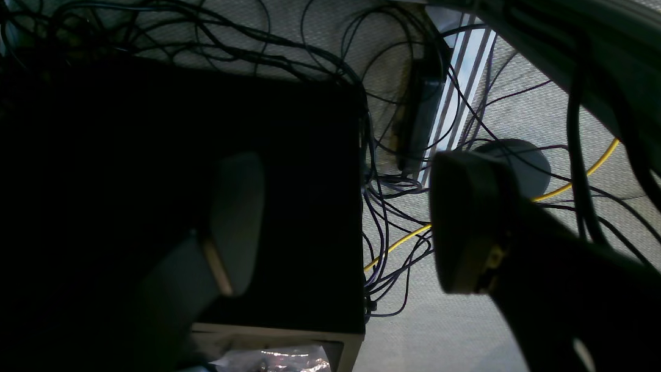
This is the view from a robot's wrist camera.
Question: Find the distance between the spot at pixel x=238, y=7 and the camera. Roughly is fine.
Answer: 60 centimetres

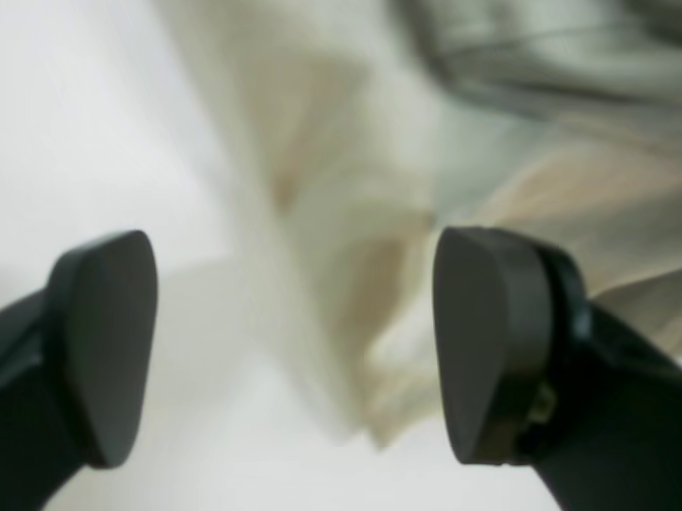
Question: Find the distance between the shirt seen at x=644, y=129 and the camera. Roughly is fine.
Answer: 15 centimetres

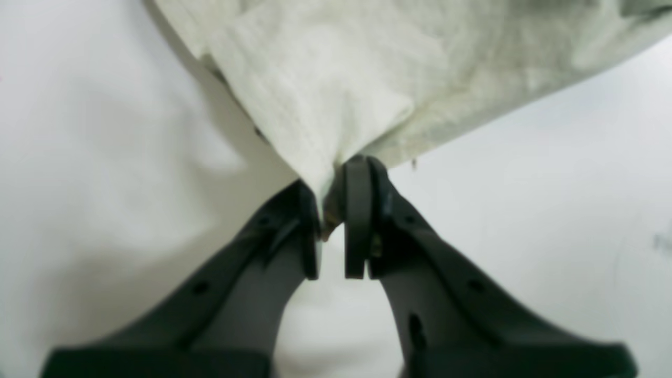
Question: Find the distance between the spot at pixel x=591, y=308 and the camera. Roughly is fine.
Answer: 13 centimetres

